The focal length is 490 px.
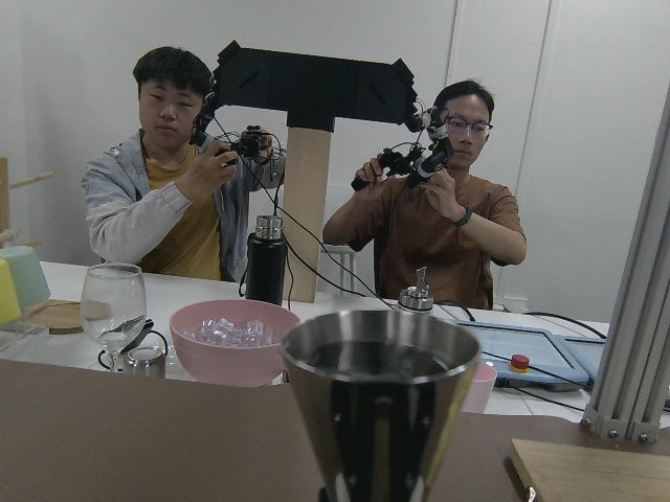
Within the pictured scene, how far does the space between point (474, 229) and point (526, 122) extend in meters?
1.263

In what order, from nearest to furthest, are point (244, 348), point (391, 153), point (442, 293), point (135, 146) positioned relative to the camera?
point (244, 348) → point (391, 153) → point (135, 146) → point (442, 293)

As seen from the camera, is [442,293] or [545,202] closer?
[442,293]

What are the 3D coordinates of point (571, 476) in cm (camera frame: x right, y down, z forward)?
(20.2, 19.1, 41.6)

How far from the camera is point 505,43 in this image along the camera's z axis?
2.214m

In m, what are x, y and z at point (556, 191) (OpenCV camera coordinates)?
(1.071, -0.301, 2.362)

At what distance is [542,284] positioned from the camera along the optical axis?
2.465 metres

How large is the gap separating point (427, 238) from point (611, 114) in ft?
4.655

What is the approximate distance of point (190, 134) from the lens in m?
1.229

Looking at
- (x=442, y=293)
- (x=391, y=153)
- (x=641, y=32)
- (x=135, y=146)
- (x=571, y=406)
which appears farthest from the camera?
(x=641, y=32)

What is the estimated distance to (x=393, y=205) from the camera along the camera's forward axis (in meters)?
1.542

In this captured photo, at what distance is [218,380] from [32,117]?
7.160ft

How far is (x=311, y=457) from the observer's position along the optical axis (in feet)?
1.412

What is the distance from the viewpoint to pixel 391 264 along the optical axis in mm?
1546

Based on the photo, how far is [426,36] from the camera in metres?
2.216

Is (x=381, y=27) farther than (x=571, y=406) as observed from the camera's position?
Yes

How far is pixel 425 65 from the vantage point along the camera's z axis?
224.6 cm

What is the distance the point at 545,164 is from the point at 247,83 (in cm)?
176.7

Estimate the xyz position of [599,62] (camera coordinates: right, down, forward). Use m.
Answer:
(1.213, -0.883, 2.232)

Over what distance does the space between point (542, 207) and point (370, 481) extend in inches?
95.74

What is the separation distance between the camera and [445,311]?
1.166m

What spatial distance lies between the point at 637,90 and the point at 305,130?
1.969 m

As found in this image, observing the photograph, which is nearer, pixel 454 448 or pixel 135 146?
pixel 454 448
